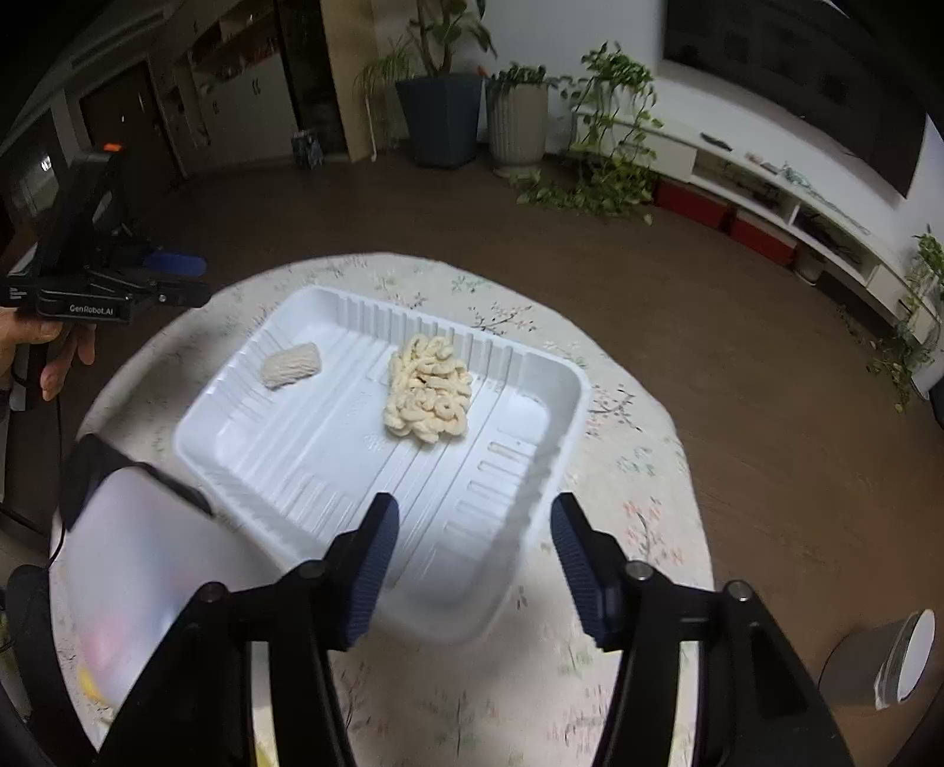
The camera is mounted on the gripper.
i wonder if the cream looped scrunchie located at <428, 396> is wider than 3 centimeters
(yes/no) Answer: yes
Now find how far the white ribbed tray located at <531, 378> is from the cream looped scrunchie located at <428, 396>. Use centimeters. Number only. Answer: 8
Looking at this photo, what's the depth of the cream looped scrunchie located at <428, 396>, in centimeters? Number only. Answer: 22
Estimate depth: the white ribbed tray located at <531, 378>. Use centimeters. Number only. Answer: 25
